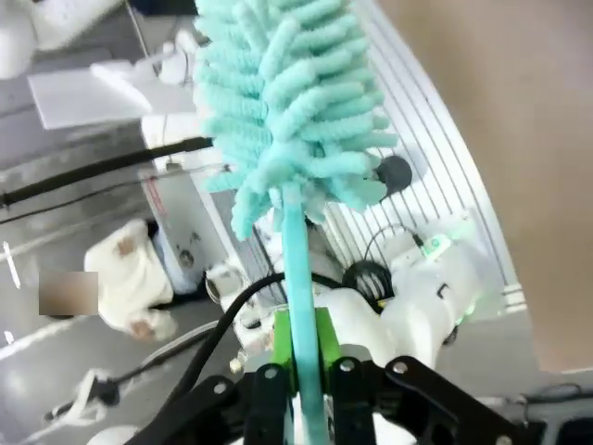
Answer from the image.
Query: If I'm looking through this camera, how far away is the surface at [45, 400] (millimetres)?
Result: About 1625 mm.
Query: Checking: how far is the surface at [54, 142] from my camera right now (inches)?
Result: About 84.0 in.
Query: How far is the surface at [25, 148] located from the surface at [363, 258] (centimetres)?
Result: About 268.2 cm.
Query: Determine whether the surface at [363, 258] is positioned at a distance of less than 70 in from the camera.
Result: Yes.
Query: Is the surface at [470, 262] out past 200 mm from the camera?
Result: Yes.
